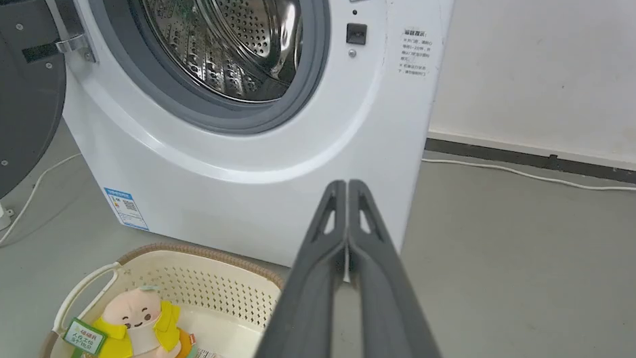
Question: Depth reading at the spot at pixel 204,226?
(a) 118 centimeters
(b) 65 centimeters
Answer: (b) 65 centimeters

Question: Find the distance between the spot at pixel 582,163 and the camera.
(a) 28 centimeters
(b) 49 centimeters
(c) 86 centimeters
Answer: (c) 86 centimeters

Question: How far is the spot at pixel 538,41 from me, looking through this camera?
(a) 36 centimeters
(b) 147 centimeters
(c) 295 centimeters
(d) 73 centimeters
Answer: (d) 73 centimeters

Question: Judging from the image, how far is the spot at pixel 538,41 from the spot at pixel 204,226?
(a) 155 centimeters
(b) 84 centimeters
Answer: (b) 84 centimeters

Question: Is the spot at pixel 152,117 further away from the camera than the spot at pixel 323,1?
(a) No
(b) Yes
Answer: (b) Yes

